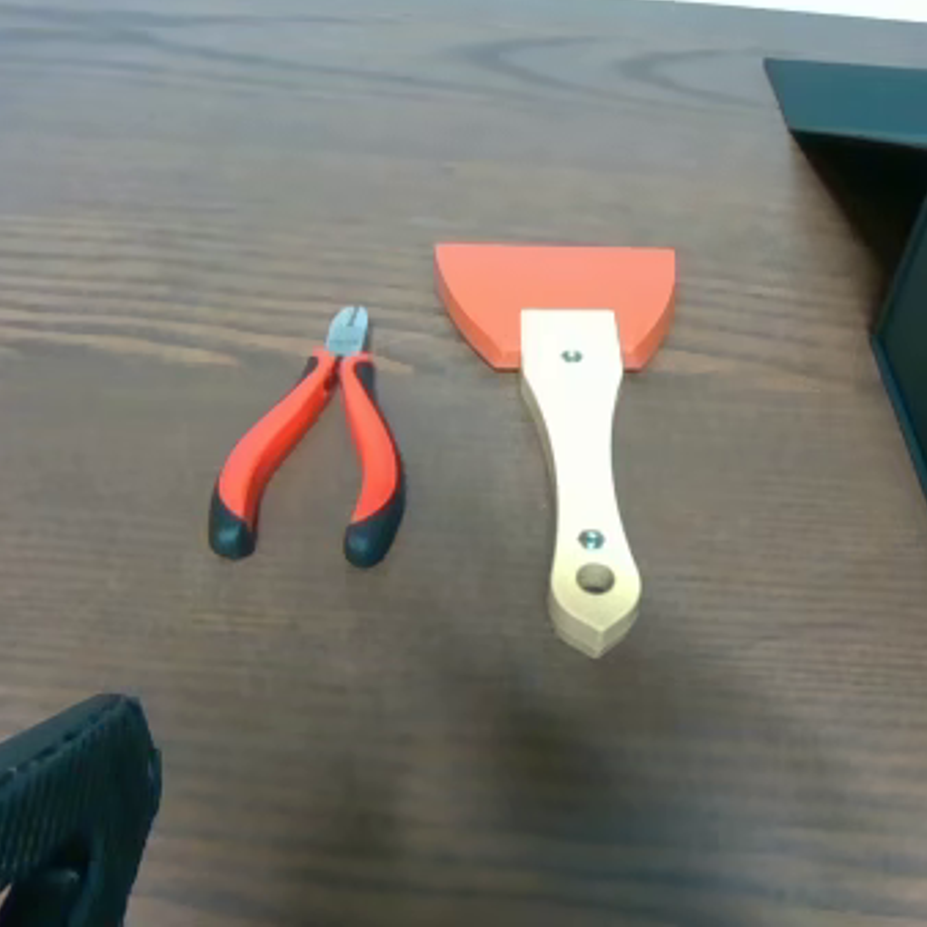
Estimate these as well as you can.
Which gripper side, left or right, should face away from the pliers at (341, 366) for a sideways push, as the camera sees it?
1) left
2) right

2)

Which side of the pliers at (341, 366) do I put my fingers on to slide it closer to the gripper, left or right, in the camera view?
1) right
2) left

2)

